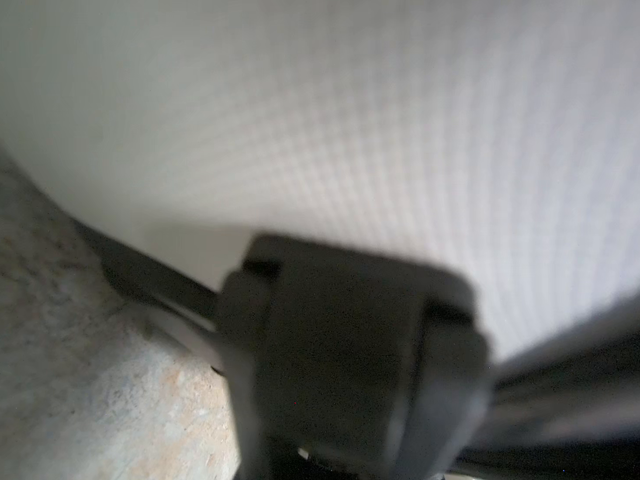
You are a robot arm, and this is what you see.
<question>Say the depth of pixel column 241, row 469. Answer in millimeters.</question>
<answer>53 millimeters.</answer>
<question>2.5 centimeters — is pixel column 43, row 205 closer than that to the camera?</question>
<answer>No.</answer>
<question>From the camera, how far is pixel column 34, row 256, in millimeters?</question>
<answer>56 millimeters.</answer>
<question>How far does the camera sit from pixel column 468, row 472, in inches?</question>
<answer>2.6 inches.</answer>
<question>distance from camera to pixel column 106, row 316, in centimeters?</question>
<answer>7.5 centimeters.</answer>
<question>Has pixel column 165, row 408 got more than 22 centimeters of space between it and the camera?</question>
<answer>No.</answer>
